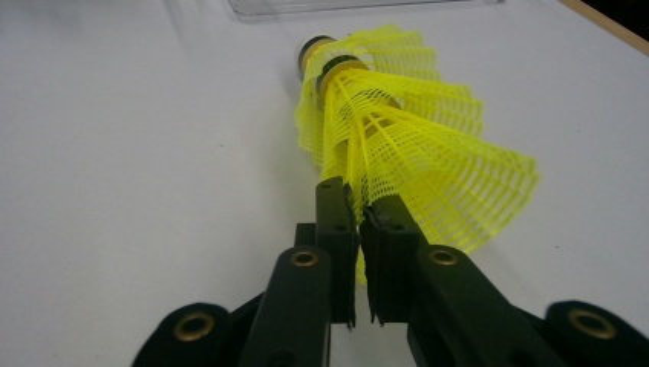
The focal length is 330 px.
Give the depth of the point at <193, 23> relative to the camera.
Roughly 0.210 m.
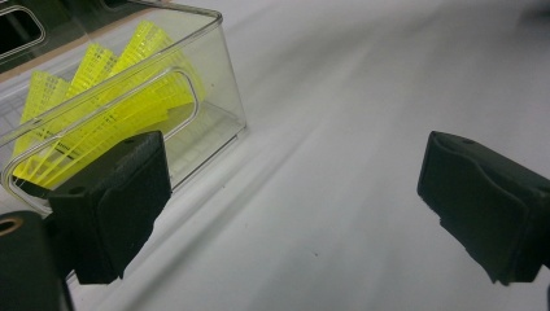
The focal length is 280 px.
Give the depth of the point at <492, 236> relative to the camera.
Roughly 0.068 m.
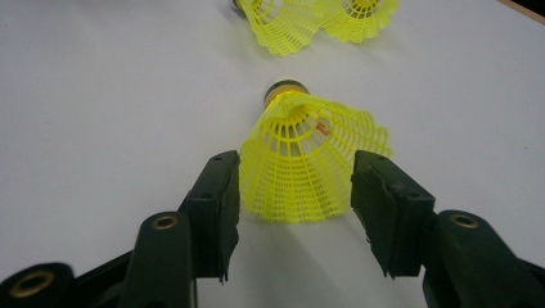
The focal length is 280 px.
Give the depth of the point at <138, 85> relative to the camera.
Roughly 0.173 m.
